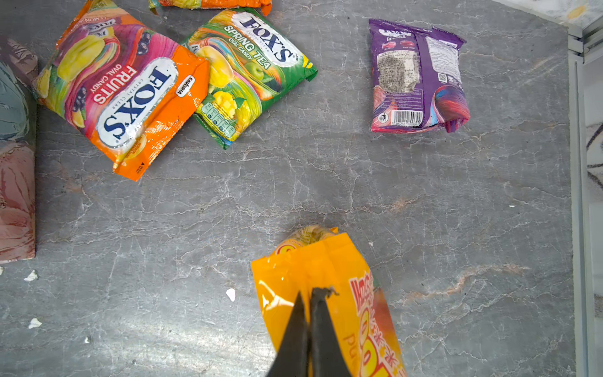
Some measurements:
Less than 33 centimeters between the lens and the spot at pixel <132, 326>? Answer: yes
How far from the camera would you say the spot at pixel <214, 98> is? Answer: 22.7 centimeters
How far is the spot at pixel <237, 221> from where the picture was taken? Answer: 23.9 centimeters
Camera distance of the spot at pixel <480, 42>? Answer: 32.6 centimeters
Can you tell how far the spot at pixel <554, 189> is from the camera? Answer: 29.7 centimeters
